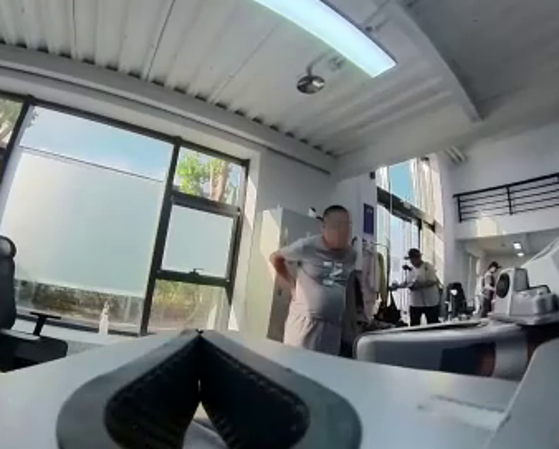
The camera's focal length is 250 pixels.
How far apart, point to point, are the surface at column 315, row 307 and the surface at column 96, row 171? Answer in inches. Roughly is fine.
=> 88 inches.
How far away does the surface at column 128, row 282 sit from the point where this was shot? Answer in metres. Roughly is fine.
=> 2.05 metres.
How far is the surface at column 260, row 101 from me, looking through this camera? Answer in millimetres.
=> 2339 millimetres.
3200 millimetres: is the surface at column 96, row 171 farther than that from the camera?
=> Nope.
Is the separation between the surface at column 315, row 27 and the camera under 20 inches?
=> Nope.
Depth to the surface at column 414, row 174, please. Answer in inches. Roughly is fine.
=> 242 inches.
